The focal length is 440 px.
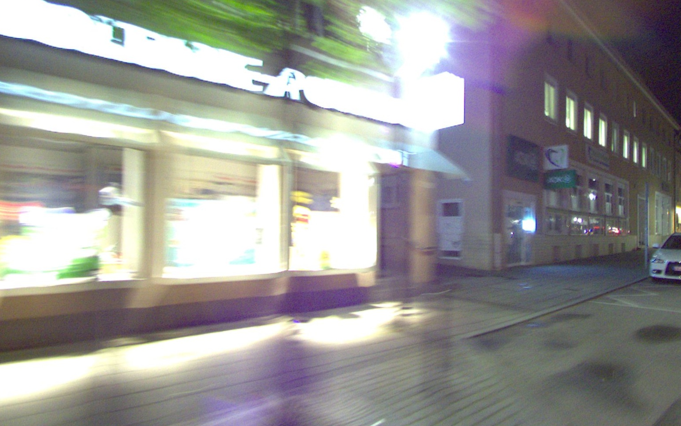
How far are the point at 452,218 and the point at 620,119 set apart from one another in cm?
1776

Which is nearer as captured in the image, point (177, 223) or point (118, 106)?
point (118, 106)

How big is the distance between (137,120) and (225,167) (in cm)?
515

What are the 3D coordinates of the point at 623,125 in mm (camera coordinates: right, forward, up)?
(17566, 27213, 5200)

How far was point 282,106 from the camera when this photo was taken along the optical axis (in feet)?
9.62

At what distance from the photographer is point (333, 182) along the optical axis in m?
12.0

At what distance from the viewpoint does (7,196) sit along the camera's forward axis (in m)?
9.00

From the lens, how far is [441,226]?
53.1ft

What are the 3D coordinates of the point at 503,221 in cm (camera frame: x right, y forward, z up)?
(571, 1533, -29)

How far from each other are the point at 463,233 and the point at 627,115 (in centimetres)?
1965

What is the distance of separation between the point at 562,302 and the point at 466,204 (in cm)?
701

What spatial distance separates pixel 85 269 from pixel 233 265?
7.54 ft

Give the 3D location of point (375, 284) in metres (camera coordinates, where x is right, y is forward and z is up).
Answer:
(0.69, 8.51, -1.35)

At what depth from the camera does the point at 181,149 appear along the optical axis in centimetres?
599

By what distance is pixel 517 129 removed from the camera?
53.4ft

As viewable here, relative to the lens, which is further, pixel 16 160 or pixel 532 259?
pixel 532 259

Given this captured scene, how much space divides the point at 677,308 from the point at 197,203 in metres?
10.0

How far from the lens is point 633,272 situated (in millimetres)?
14384

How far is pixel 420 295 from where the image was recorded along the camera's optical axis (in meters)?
9.15

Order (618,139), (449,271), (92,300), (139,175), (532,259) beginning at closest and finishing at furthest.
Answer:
(139,175), (92,300), (449,271), (532,259), (618,139)

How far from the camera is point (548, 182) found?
705 inches

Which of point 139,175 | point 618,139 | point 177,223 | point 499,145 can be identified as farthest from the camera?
point 618,139
